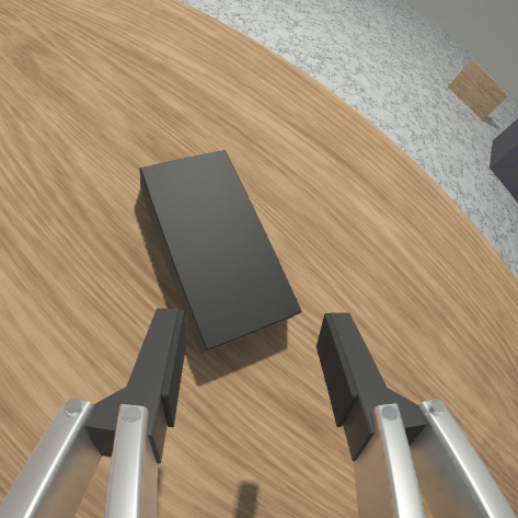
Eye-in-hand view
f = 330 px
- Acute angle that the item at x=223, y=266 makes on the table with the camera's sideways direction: 65°
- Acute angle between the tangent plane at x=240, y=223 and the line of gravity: 90°
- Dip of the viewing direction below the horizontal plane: 62°
